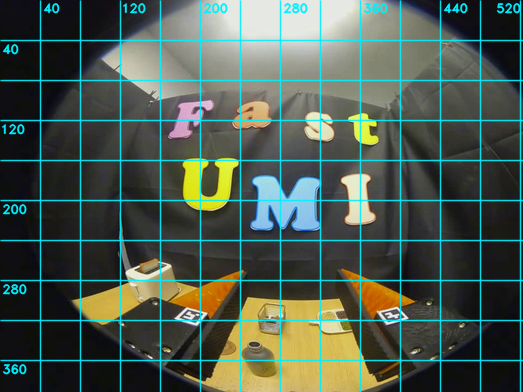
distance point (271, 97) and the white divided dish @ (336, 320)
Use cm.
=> 129 cm.
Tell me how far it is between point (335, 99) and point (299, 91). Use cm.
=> 24 cm.
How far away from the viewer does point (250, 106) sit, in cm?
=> 94 cm.
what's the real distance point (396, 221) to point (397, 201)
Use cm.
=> 12 cm.
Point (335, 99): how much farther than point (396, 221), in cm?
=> 22 cm.
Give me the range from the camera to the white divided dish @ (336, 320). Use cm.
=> 41 cm.
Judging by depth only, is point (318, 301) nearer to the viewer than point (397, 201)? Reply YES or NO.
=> YES.
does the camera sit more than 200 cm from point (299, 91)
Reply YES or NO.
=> NO.
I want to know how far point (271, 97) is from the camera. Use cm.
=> 94 cm.
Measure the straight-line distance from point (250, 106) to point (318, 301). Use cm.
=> 120 cm.
